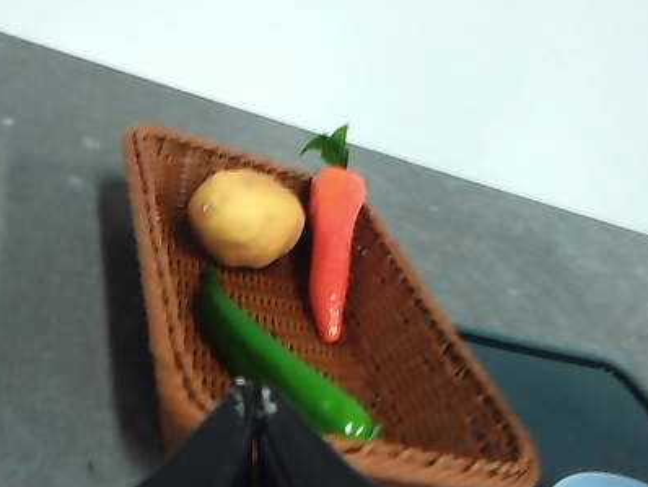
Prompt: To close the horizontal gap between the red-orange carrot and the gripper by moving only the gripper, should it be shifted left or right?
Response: right

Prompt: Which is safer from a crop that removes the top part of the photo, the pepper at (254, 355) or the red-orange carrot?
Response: the pepper

